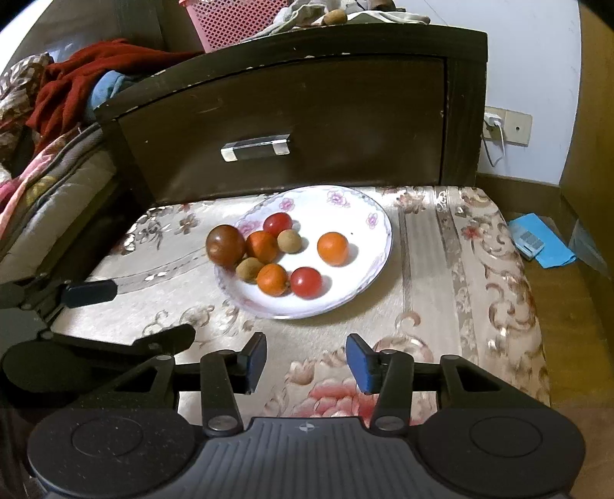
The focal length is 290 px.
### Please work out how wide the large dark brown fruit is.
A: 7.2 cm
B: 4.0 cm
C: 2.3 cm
B

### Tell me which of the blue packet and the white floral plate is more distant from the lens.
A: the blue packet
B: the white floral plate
A

